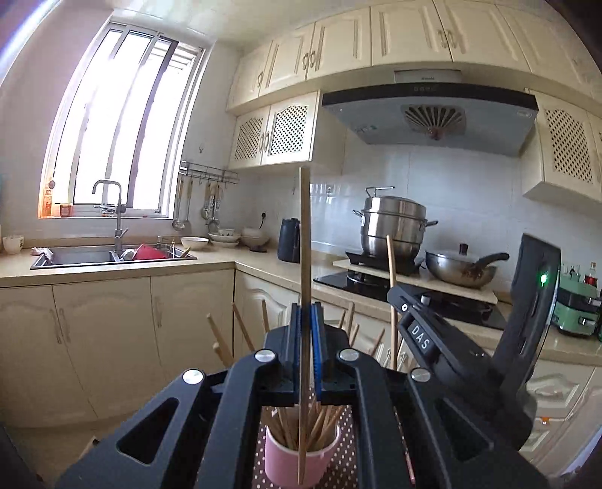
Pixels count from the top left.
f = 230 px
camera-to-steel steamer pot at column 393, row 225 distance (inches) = 33
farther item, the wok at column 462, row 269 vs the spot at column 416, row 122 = spot at column 416, row 122
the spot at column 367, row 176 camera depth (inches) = 51
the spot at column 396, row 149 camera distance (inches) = 46
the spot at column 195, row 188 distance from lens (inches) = 55
